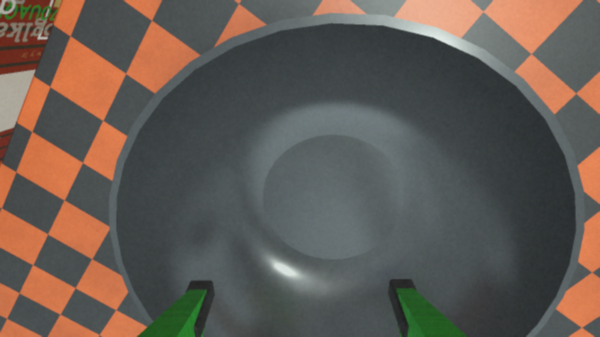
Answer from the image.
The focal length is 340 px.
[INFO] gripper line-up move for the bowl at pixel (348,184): 2.6 centimetres right; 0.7 centimetres up
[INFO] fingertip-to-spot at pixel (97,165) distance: 14.9 centimetres
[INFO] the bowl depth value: 19.1 centimetres
